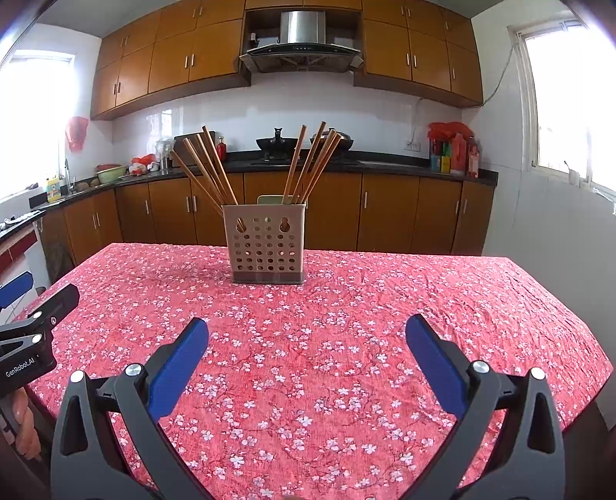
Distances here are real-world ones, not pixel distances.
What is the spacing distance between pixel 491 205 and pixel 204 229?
7.517ft

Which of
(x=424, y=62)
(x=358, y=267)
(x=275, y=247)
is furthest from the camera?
(x=424, y=62)

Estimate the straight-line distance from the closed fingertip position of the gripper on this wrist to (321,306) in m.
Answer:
0.240

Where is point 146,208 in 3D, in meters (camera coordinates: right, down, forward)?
(-1.241, -0.319, 1.510)

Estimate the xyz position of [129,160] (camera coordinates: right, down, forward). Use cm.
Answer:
(-189.4, -95.5, 187.8)

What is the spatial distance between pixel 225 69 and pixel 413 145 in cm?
174.4

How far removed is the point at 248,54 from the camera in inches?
48.04

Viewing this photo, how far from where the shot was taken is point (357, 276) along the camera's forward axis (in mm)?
455

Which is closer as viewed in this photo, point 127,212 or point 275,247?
point 275,247

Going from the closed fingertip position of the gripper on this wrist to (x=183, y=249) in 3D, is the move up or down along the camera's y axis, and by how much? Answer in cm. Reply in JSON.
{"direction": "up", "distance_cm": 3.8}

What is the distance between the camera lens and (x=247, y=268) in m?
0.411

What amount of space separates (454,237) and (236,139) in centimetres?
202.4

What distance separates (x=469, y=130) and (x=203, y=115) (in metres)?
2.444

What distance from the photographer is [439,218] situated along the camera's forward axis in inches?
62.39

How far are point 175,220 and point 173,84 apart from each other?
3.687 ft

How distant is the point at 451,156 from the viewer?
165.8 cm

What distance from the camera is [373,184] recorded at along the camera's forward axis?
1492 millimetres

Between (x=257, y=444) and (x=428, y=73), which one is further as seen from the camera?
(x=428, y=73)

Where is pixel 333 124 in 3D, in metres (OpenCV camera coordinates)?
(0.222, -1.087, 1.849)

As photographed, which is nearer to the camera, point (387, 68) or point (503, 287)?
point (503, 287)

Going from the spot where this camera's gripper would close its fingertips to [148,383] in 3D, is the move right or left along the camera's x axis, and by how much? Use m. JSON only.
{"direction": "left", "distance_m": 0.055}

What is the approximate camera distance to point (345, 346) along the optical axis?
0.284m

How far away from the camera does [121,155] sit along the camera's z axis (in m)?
1.849

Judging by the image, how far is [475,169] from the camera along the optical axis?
1.492 meters

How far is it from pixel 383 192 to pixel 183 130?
73.29 inches

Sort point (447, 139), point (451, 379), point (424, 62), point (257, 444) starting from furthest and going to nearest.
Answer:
point (447, 139), point (424, 62), point (257, 444), point (451, 379)

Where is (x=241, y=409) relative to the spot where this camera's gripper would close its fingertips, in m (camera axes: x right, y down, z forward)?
(-0.067, 0.124, 0.065)
